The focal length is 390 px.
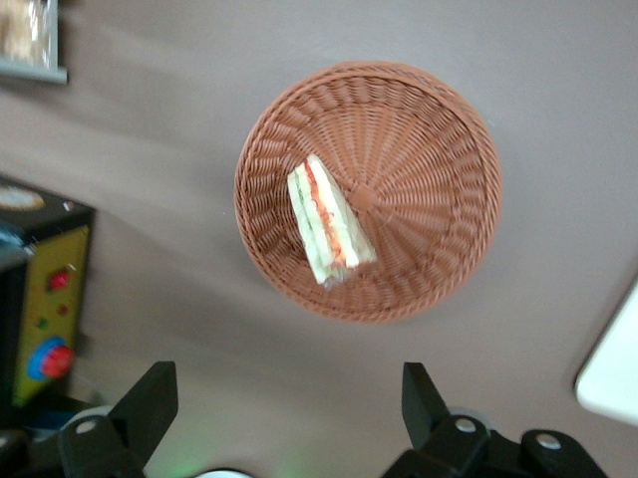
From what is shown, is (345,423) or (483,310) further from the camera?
(345,423)

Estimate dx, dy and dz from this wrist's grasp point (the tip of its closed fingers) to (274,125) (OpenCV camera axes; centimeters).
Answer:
(-4.0, -18.3, 26.2)

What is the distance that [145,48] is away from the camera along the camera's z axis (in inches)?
17.84

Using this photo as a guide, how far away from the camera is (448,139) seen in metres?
0.434

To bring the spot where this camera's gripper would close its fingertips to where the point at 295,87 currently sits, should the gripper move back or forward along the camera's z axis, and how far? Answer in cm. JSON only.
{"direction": "forward", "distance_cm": 23.6}

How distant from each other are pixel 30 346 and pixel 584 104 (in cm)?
71.1

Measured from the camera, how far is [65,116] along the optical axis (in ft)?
1.593

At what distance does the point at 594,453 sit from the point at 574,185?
0.399m

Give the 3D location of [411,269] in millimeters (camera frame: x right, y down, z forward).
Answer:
(112, 32, 485)

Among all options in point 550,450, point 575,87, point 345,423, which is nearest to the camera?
point 550,450

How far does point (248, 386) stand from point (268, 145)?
35.9 centimetres

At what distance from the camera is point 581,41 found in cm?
41.1

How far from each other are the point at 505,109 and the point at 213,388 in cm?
55.0

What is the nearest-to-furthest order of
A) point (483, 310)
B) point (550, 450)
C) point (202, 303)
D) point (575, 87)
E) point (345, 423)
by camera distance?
1. point (550, 450)
2. point (575, 87)
3. point (483, 310)
4. point (202, 303)
5. point (345, 423)

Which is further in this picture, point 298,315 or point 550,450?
point 298,315

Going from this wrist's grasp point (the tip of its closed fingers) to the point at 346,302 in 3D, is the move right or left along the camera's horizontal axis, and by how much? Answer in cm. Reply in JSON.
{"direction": "right", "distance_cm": 4.3}

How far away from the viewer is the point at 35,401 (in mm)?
537

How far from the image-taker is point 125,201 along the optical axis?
51.2cm

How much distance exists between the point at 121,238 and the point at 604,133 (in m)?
0.614

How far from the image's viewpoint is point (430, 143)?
0.445 metres

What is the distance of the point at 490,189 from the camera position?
0.409 m

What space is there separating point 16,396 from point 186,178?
349 mm

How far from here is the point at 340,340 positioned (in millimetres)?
543

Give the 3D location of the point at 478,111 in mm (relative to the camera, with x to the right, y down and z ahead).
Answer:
(179, -152, 438)

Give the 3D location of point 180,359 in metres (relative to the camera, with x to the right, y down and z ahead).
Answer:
(-0.211, 0.174, 0.577)

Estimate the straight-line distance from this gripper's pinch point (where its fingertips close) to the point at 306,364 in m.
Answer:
0.415

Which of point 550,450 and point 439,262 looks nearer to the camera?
point 550,450
